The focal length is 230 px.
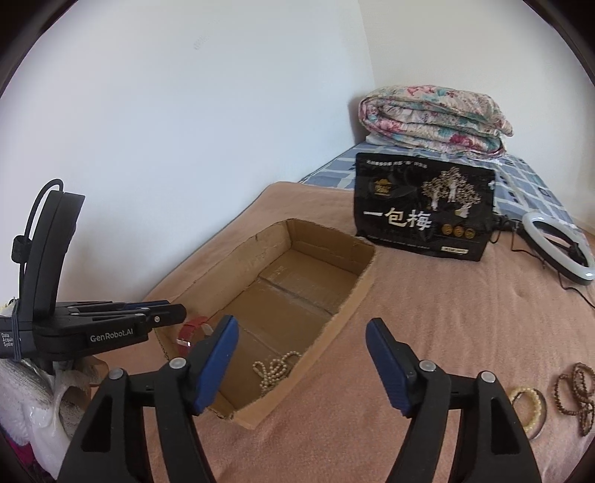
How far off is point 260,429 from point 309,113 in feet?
2.733

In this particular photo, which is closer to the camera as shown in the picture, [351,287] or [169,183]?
[351,287]

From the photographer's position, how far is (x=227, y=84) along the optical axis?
0.392 m

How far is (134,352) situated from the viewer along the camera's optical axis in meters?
0.271

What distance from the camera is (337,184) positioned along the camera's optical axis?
634 millimetres

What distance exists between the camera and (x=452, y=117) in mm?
683

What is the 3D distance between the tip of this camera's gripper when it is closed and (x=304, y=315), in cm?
16.0

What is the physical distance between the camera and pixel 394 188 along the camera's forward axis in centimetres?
32.5

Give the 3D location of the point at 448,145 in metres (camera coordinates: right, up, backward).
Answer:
(0.670, 0.505, -0.777)

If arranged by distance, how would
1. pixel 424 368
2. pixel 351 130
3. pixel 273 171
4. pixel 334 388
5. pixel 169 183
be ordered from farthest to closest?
pixel 351 130
pixel 273 171
pixel 169 183
pixel 334 388
pixel 424 368

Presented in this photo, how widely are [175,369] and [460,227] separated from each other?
1.235ft

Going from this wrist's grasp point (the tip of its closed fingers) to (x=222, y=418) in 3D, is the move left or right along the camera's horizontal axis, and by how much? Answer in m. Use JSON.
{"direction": "left", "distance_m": 0.064}

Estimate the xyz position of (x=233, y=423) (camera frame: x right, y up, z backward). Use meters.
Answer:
(-0.070, -0.176, -0.190)

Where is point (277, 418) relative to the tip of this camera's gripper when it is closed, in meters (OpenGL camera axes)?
(-0.023, -0.128, -0.063)

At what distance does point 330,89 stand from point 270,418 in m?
1.006

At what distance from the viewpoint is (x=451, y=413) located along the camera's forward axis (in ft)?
0.498

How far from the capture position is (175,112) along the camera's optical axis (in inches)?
12.88

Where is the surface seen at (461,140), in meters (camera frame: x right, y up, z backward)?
(0.715, 0.519, -0.722)

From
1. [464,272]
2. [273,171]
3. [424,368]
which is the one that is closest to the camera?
[424,368]

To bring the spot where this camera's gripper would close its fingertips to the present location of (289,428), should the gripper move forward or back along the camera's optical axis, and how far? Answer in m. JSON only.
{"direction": "forward", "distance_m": 0.053}

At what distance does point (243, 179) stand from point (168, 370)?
528mm

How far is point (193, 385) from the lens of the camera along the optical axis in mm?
64

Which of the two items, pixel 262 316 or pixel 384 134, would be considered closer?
pixel 262 316

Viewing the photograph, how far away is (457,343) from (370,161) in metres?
0.289

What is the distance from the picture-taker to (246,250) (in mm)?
333

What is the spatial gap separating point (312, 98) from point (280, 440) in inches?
35.07

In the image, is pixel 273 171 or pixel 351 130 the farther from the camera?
pixel 351 130
